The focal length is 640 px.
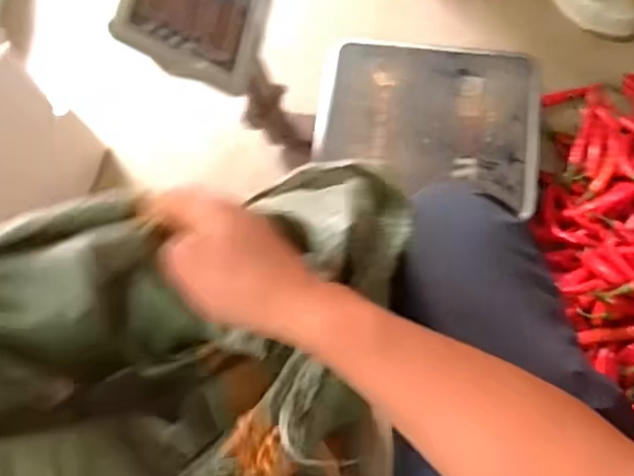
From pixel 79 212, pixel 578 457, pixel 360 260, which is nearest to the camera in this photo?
pixel 578 457

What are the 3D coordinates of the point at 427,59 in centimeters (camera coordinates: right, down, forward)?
(18.4, -28.7, 102.9)

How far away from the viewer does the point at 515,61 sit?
38.34 inches

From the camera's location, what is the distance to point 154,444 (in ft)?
1.585

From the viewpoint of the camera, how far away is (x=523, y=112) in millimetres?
949

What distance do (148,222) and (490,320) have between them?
0.246 m

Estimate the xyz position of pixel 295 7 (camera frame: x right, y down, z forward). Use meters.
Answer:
(-0.030, -0.426, 1.231)

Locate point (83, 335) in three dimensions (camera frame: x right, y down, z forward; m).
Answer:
(-0.146, 0.064, 0.440)

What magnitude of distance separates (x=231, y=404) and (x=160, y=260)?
6.10 inches

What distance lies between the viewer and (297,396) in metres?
0.455

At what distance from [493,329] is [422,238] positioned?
0.302 feet

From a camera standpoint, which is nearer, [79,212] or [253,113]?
[79,212]

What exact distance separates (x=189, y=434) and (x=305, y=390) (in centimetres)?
10.1

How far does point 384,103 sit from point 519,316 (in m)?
0.630

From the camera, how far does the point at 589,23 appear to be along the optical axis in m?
1.092

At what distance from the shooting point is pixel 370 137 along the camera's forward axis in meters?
0.987

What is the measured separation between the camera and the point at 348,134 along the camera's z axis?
39.11 inches

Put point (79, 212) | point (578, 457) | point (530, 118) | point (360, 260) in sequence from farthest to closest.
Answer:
point (530, 118), point (360, 260), point (79, 212), point (578, 457)

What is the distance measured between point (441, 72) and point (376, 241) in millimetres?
610

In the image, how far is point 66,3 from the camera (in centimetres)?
136.9

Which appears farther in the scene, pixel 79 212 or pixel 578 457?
pixel 79 212

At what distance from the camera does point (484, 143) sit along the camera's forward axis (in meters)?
0.937
